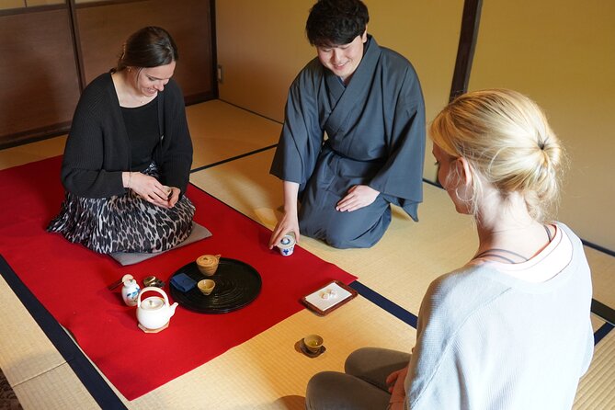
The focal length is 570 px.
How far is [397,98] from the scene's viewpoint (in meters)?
2.65

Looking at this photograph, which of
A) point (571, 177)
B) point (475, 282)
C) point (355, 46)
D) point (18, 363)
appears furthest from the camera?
point (571, 177)

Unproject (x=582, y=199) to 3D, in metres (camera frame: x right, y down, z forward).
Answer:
(1.39, -0.03, 2.90)

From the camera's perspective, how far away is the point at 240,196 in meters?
3.22

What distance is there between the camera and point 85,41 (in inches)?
156

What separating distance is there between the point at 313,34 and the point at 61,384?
158 centimetres

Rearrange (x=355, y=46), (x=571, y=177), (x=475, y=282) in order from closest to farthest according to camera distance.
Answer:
(x=475, y=282)
(x=355, y=46)
(x=571, y=177)

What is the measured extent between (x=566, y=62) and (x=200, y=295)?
2022 millimetres

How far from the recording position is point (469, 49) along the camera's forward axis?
3082mm

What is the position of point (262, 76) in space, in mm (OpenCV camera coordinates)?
(-348, -991, 4445)

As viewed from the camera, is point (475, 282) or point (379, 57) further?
point (379, 57)

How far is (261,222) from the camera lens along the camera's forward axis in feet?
9.74

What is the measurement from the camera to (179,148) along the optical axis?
2.77m

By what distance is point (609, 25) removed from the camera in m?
2.57

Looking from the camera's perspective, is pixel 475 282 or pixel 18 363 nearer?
pixel 475 282

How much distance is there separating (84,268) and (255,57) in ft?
8.17

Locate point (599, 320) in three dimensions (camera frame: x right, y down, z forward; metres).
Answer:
(1.20, 0.47, 2.36)

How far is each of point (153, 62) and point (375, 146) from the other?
1.09m

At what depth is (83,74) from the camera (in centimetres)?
402

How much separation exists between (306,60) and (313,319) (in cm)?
228

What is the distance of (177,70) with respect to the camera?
4578 mm

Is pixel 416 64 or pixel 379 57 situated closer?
pixel 379 57

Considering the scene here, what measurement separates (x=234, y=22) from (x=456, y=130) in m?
3.69
